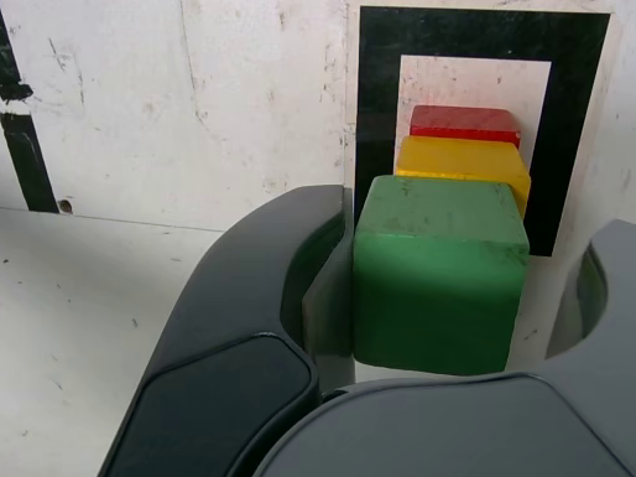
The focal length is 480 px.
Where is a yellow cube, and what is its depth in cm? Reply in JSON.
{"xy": [426, 157], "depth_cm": 15.3}
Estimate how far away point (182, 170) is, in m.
0.247
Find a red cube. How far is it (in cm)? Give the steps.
Pixel: (431, 120)
Edge pixels: (412, 117), (519, 129)
Size in the image = √((519 − 412)² + (129 − 117)²) = 108 px
Actual size ≈ 4.1 cm
Distance = focal length × actual size ÷ size in the image = 480 × 4.1 ÷ 108 = 18.2 cm
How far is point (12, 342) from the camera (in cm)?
33.0
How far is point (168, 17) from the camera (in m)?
0.213
